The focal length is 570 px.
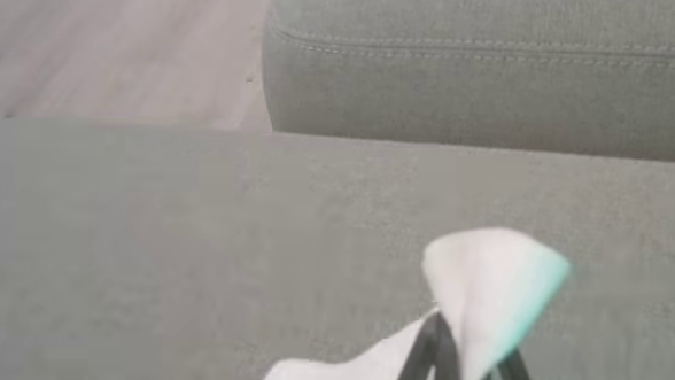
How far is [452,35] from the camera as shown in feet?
1.188

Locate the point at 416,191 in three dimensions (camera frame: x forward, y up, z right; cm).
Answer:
(24.7, 0.0, 3.4)

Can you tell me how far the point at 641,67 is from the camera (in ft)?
0.986

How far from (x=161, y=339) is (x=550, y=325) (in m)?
0.152

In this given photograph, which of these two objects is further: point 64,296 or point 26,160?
point 26,160

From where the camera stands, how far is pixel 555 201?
21.7 centimetres

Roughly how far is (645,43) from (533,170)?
0.133m

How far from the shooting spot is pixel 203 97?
3.429 feet

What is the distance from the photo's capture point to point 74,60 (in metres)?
1.292

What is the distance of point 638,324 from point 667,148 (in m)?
0.180

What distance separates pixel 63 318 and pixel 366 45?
9.48 inches

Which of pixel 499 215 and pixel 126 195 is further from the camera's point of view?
pixel 126 195

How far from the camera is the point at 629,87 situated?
0.307m

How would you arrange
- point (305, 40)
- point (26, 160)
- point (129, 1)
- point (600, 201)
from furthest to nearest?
point (129, 1) > point (305, 40) > point (26, 160) > point (600, 201)

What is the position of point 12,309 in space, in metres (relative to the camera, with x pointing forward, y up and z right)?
(0.281, -0.055, -0.145)

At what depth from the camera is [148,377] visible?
22.4 centimetres

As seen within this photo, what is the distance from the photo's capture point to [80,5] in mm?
1438

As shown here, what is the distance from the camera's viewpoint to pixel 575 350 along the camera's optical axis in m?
0.169

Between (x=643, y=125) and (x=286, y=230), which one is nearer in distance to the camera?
(x=286, y=230)

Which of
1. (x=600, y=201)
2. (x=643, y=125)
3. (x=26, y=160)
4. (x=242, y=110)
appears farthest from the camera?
(x=242, y=110)

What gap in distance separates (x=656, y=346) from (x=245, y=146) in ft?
0.724

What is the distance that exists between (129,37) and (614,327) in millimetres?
1247

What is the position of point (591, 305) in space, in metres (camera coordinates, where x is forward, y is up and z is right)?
(0.178, -0.039, 0.086)
